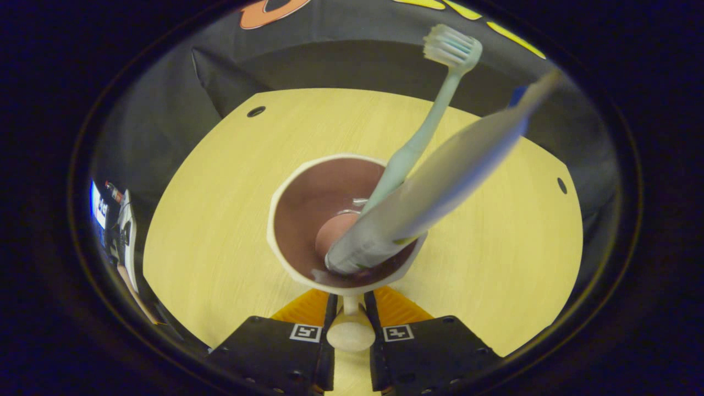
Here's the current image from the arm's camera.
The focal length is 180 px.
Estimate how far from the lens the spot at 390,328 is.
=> 6.2 cm.
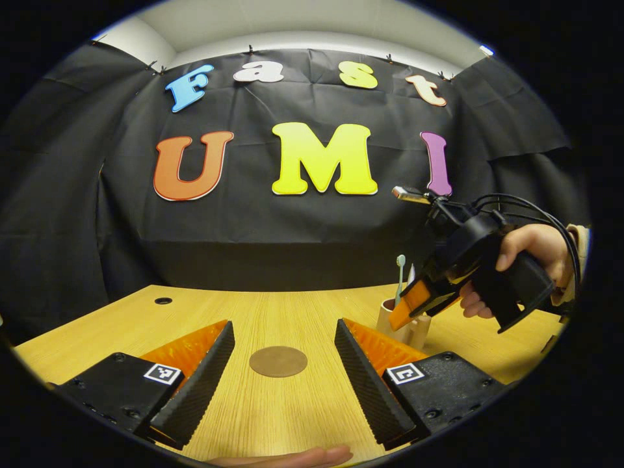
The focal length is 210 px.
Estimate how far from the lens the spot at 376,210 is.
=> 69.4 cm.
